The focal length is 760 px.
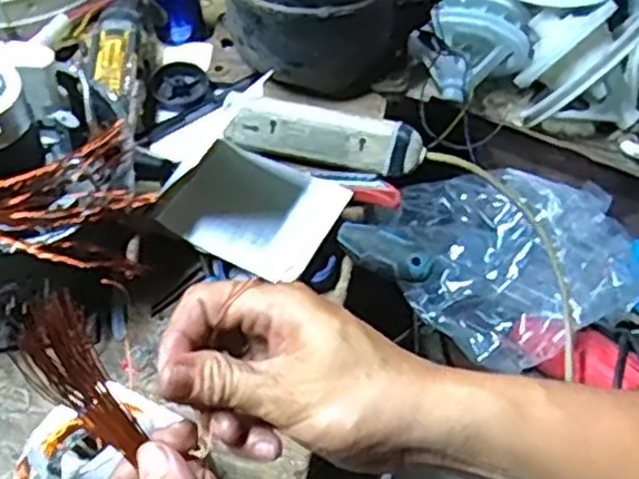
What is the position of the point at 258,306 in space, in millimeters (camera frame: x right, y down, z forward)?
(-28, 31, 349)

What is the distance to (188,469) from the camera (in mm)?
332

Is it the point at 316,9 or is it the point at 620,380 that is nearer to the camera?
the point at 316,9

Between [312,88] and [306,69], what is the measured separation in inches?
0.73

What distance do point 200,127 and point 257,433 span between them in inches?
15.59

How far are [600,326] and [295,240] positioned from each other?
15.13 inches

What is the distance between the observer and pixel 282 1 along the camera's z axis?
630 millimetres

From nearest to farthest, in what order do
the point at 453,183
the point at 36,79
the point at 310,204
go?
the point at 36,79, the point at 310,204, the point at 453,183

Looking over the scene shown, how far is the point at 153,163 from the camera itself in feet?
2.210

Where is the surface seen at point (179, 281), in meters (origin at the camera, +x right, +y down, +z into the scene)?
(-0.115, 0.034, 0.615)

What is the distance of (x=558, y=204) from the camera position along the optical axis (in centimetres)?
79.1

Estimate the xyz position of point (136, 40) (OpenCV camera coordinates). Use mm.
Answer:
(-170, -184, 705)

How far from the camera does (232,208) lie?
0.627 meters

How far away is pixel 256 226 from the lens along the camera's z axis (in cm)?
61.5

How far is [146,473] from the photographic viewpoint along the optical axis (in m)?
0.328

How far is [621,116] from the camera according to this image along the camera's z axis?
88.0cm

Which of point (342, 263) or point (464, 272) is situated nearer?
point (342, 263)

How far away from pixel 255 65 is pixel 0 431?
0.388 meters

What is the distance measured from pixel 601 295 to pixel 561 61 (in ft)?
0.888

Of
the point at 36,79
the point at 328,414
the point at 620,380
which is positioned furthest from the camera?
the point at 620,380

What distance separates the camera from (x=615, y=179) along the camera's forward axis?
2.753ft

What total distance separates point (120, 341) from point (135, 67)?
258 millimetres

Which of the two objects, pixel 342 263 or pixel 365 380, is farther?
pixel 342 263
